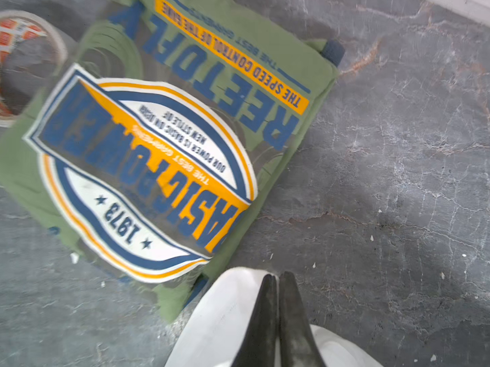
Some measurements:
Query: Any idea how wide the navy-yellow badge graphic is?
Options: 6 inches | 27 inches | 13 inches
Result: 6 inches
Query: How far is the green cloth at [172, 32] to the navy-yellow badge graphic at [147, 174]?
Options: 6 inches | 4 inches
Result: 4 inches
